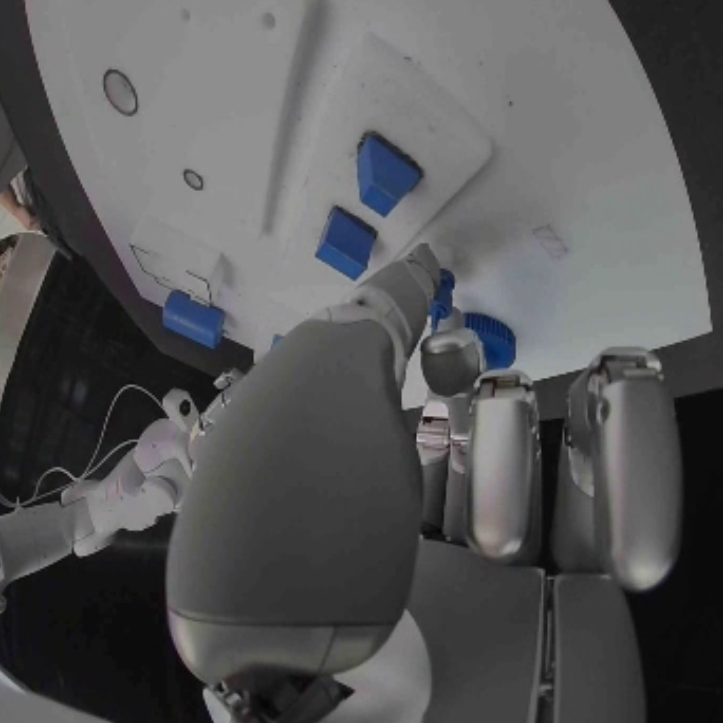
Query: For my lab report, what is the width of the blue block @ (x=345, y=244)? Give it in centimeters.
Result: ~2.2 centimeters.
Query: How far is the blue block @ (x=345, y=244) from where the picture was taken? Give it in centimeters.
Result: ~11.3 centimeters.
